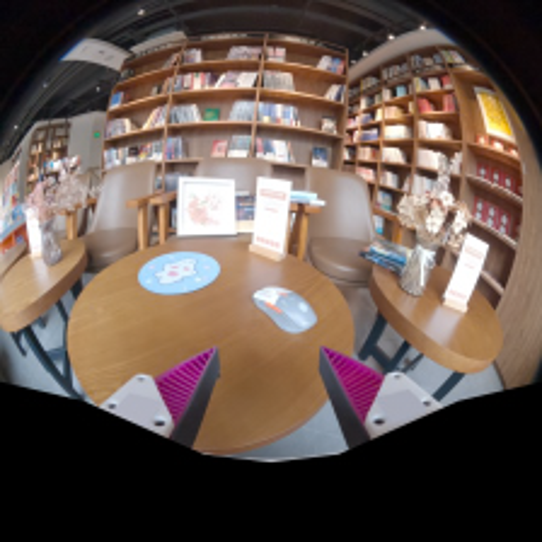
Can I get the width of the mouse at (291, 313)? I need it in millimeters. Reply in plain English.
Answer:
The mouse at (291, 313) is roughly 59 mm across.
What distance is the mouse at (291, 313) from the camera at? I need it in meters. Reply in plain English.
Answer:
The depth of the mouse at (291, 313) is 0.345 m.
